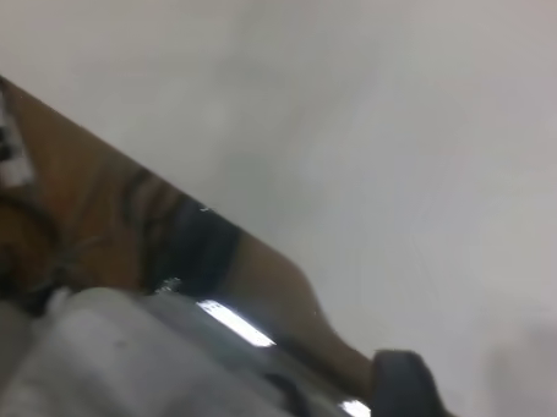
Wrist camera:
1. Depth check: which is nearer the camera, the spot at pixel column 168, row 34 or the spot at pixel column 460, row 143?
I'd say the spot at pixel column 460, row 143.
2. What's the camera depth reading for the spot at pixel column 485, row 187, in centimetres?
Approximately 44.2 centimetres.
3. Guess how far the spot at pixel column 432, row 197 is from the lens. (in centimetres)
I'd estimate 45.0 centimetres.
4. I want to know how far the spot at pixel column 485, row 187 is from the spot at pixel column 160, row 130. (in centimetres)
That's roughly 21.7 centimetres.
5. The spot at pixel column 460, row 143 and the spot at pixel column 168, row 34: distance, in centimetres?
Estimated: 21.4 centimetres.
